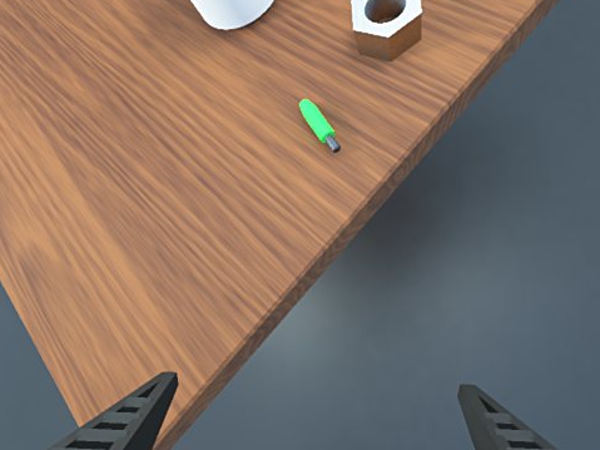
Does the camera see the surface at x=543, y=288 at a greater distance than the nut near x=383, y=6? Yes.
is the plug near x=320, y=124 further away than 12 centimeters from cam Yes.
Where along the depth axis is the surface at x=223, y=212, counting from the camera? About 22 centimeters.
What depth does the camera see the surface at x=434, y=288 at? About 92 centimeters.
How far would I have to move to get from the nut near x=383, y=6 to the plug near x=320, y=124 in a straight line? About 9 centimeters.
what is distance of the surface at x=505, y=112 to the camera About 98 centimeters.
